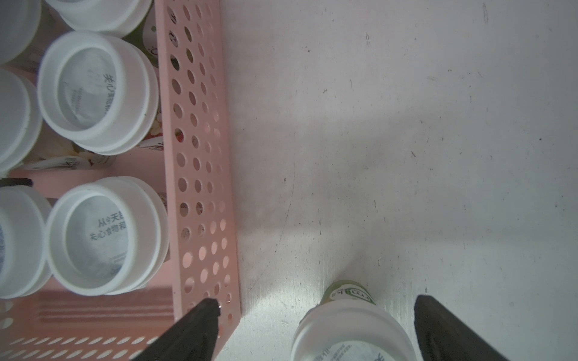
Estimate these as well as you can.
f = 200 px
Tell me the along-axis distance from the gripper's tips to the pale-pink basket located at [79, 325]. 6.2 centimetres.
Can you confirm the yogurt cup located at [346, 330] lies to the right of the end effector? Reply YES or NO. YES.
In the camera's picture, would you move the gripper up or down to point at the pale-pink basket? Down.
